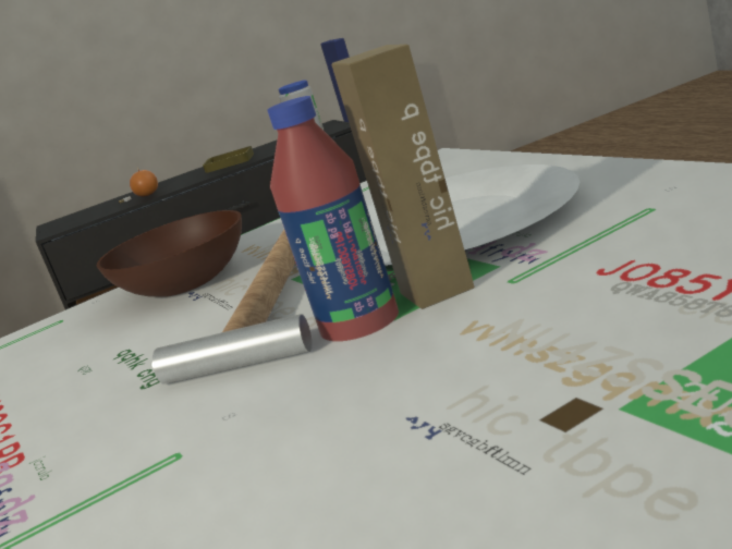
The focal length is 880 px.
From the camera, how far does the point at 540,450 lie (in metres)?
0.415

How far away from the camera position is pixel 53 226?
214.9cm

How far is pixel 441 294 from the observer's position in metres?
0.619

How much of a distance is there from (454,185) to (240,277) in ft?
0.740

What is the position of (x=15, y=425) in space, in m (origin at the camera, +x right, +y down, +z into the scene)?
(-0.256, 0.110, 0.638)

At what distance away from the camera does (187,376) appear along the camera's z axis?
24.21 inches

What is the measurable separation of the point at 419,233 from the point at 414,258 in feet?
0.058

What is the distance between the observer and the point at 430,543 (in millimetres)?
374

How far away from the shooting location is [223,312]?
2.429ft

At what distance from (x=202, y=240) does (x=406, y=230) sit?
361 mm

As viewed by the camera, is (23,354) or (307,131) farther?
(23,354)

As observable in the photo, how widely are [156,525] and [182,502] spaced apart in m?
0.019

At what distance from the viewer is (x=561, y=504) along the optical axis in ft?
1.224

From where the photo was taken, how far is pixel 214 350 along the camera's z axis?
0.605m

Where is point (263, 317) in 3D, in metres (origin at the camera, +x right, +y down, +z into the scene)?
(-0.077, 0.032, 0.658)

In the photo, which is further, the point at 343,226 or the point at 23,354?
the point at 23,354

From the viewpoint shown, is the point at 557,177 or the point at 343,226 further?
the point at 557,177

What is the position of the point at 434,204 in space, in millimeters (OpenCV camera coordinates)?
(47, -48, 602)

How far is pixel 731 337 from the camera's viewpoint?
461mm

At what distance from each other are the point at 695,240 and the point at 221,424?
0.336m

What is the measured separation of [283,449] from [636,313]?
0.723 ft
